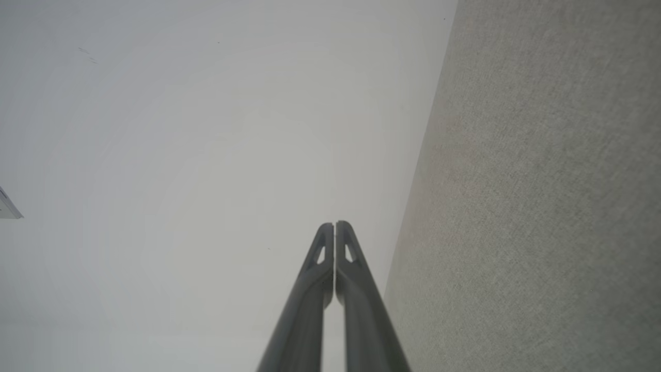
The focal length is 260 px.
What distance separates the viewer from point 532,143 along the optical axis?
0.545ft

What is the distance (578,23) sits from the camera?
133 millimetres

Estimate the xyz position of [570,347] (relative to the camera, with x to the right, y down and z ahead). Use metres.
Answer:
(0.136, 0.092, 0.137)

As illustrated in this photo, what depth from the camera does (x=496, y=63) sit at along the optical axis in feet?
0.687

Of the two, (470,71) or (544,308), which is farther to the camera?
(470,71)

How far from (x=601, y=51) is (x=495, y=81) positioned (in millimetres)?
91

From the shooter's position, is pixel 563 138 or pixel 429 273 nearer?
pixel 563 138

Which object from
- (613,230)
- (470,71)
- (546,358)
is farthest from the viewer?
(470,71)

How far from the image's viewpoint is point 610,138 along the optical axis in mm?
117

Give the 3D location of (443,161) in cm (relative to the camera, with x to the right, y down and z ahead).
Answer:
(13.9, -3.0, 31.1)

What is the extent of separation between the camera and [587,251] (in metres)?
0.128

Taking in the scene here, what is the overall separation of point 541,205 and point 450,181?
0.133m

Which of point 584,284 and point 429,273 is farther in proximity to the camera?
point 429,273

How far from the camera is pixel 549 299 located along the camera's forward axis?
150 mm

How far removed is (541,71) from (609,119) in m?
0.059

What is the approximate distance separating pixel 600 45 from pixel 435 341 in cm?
33.3

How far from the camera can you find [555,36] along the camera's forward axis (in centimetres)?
14.8

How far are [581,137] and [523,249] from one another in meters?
0.081

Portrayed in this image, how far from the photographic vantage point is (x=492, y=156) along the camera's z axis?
0.209 metres

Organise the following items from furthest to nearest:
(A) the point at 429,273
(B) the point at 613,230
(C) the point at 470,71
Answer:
1. (A) the point at 429,273
2. (C) the point at 470,71
3. (B) the point at 613,230

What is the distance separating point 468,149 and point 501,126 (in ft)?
0.171

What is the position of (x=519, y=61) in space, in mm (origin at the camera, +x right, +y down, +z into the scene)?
(138, -92, 181)

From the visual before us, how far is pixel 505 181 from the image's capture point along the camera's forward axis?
0.192m
